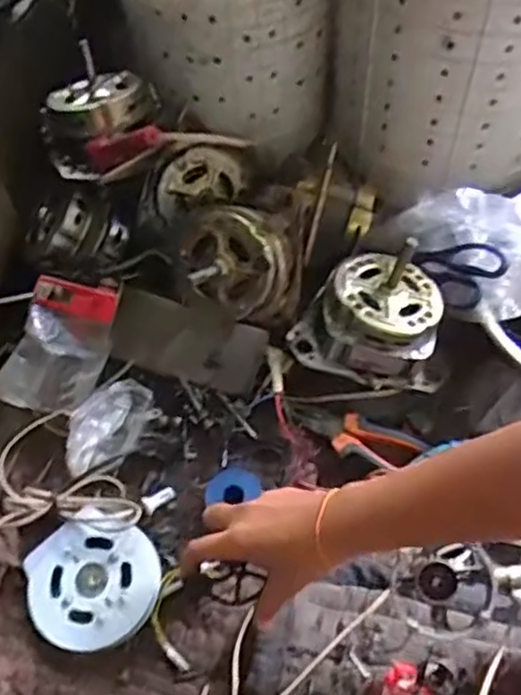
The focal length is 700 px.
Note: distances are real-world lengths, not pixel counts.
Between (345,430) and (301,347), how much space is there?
0.319ft

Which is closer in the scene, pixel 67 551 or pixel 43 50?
pixel 67 551

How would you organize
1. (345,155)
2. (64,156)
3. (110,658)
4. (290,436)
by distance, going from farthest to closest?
(345,155) > (64,156) > (290,436) > (110,658)

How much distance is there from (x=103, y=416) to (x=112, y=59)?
567mm

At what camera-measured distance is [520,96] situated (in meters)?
0.752

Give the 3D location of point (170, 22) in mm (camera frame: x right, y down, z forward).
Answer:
(-98, -350, 777)

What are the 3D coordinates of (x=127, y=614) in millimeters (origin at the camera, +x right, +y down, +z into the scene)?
(-119, 240, 618)

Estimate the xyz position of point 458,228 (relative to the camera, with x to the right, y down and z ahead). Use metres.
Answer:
(0.213, -0.127, 0.764)

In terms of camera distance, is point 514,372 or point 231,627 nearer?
point 231,627

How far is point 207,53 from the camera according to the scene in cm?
79.8

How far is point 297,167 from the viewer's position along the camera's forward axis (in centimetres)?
80.7

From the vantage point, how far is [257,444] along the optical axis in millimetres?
726

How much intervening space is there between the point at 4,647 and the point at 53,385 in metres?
0.262

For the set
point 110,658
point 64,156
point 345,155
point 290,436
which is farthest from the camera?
point 345,155

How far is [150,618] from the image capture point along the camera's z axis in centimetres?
63.4

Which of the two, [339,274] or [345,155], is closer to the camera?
[339,274]

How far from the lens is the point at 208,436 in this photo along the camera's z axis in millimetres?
740

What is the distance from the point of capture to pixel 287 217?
0.757m

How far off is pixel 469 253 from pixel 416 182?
14.4 cm

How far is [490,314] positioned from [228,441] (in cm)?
29.5

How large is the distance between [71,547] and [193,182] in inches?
17.55

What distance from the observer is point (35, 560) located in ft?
2.167

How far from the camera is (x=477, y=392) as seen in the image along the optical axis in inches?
29.92
